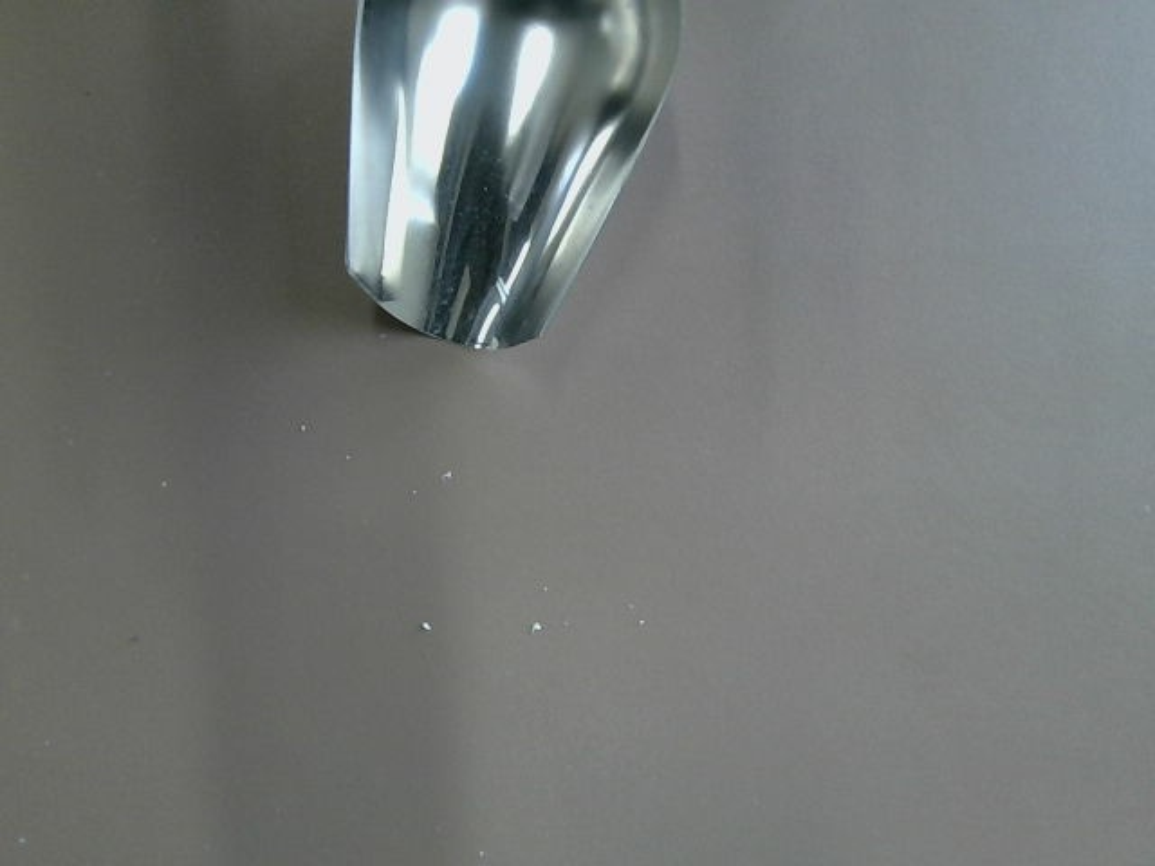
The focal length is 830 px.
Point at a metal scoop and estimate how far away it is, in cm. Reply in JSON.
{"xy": [502, 112], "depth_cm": 26.6}
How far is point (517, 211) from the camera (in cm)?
27.5
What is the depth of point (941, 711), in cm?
30.1
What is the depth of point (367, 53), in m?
0.255
